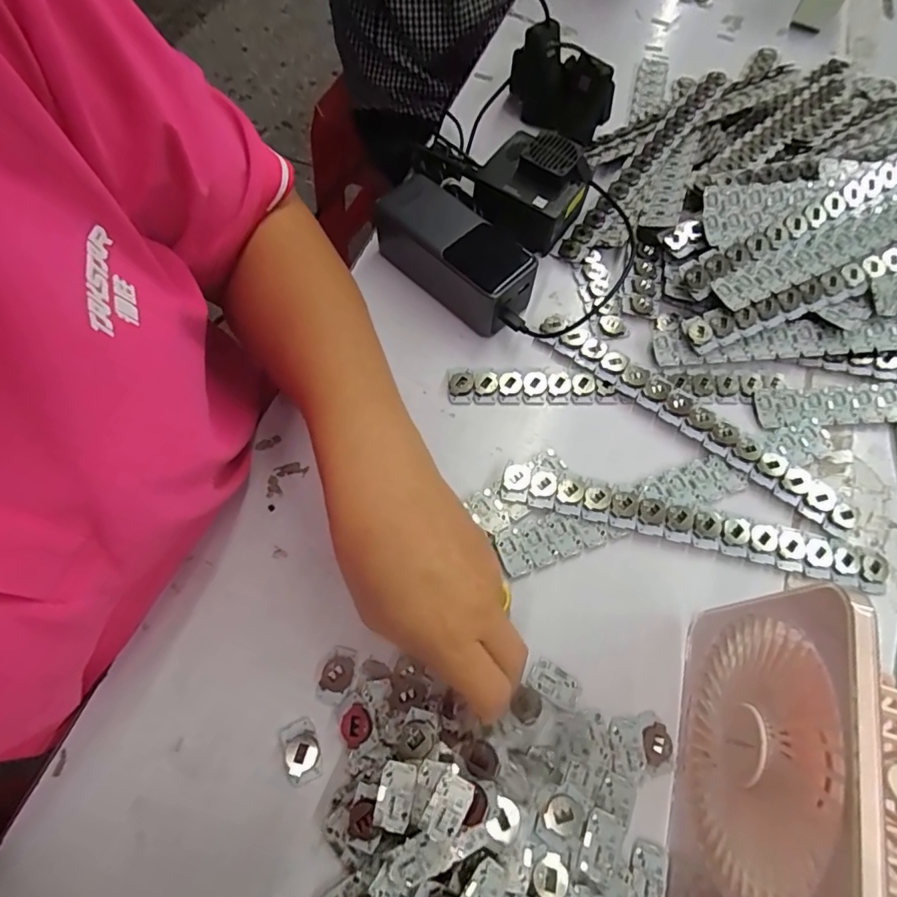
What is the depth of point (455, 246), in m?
0.378
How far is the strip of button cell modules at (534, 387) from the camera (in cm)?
38.2
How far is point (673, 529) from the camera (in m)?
0.333
